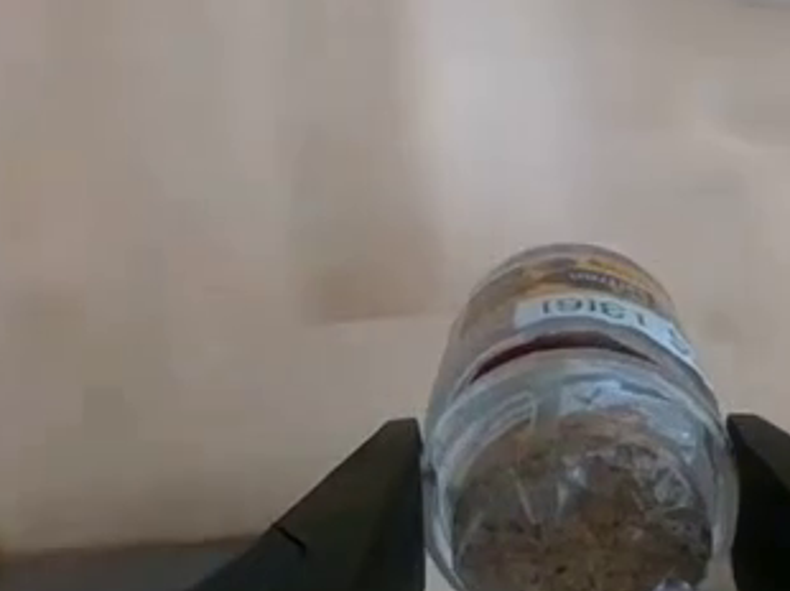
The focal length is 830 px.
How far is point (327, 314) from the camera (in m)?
0.283
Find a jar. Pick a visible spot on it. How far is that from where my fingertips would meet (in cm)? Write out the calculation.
Where the fingertips would meet: pixel (573, 460), depth ≈ 10.9 cm
Jar: pixel (582, 454), depth ≈ 9.2 cm
Ahead = object depth - fingertip depth = 9.2 - 10.9 = -1.7 cm
Right of the fingertips ≈ -0.1 cm
Down from the fingertips ≈ -0.3 cm
Total distance = √(ahead² + right² + down²) = √((-1.7)² + (-0.1)² + (-0.3)²) = 1.7 cm
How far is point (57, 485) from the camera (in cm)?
27.7
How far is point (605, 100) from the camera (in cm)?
28.9
